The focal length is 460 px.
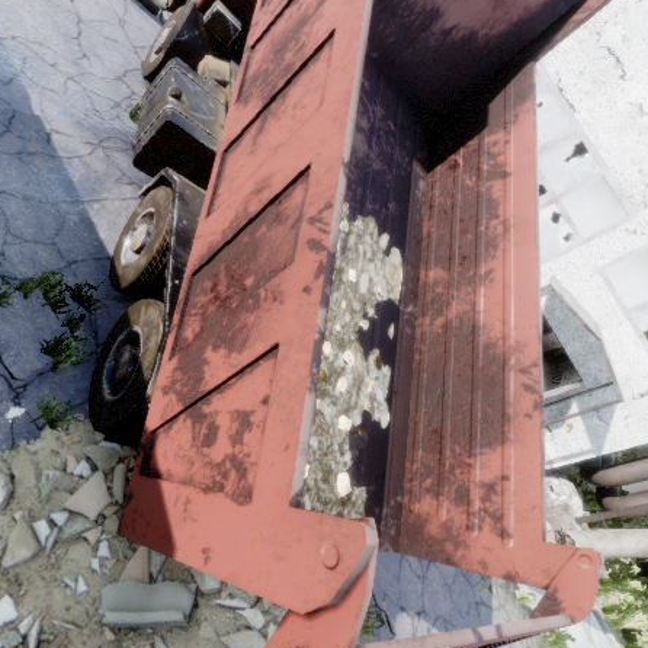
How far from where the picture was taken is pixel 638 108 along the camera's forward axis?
11.2m

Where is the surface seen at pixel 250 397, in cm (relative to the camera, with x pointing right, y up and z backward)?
(-40, -39, -246)

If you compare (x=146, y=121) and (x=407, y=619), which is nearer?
(x=146, y=121)

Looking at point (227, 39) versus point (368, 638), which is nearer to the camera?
point (368, 638)

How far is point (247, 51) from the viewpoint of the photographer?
412 centimetres

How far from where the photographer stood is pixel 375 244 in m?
5.16

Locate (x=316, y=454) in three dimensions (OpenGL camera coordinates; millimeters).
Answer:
(-82, -1123, -4043)

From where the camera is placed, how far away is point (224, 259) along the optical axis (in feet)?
10.4

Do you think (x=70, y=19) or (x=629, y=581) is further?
(x=629, y=581)

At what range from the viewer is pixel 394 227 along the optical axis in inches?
219

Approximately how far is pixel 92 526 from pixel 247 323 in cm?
258

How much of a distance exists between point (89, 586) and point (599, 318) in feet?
41.9

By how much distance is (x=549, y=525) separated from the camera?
12.3m

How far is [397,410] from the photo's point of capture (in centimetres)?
512

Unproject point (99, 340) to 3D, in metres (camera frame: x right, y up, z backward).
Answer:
(-2.40, -0.18, -4.80)

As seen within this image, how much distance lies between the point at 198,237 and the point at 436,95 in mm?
4450

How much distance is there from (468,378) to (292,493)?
11.1 feet

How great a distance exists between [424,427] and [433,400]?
311mm

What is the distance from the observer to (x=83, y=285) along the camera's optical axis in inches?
181

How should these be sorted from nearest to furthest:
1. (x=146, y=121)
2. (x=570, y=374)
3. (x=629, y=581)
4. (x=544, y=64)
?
1. (x=146, y=121)
2. (x=544, y=64)
3. (x=629, y=581)
4. (x=570, y=374)

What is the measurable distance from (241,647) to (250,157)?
4.02 meters

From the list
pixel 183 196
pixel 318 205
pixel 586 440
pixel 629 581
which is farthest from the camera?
pixel 629 581

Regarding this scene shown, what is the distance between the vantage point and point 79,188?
217 inches
